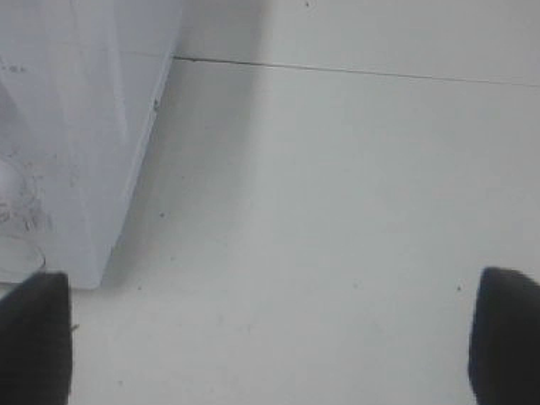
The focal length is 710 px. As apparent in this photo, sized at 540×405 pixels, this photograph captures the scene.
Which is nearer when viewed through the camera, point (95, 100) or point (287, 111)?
point (95, 100)

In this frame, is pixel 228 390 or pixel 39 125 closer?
pixel 39 125

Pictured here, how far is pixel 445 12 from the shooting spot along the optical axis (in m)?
0.675

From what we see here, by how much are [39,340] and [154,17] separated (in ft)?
1.371

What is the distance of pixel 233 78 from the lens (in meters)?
0.595

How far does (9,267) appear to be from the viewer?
42.2cm

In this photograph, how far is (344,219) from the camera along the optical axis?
0.495 m

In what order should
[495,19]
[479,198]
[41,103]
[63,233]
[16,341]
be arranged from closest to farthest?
[16,341], [41,103], [63,233], [479,198], [495,19]

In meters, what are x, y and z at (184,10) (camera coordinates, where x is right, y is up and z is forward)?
(-0.082, 0.182, 0.659)

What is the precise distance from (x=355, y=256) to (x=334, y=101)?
15.9 cm

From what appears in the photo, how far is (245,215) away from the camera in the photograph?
49.5 cm

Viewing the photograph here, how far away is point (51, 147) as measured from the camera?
0.346 m

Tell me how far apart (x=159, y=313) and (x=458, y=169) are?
0.803 feet

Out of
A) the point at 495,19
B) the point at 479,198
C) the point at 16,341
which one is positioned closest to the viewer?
the point at 16,341

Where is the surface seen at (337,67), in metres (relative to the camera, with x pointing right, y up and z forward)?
(0.059, 0.118, 0.610)

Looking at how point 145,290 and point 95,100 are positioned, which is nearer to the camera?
point 95,100

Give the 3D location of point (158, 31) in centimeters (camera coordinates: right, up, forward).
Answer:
(-8.1, 12.4, 50.6)

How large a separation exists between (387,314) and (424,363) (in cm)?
3.7

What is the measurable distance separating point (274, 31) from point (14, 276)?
0.333 meters

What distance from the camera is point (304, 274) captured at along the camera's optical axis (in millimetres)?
463

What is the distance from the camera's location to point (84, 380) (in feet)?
1.346

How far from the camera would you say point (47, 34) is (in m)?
0.298

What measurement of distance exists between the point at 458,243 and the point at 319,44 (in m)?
0.240
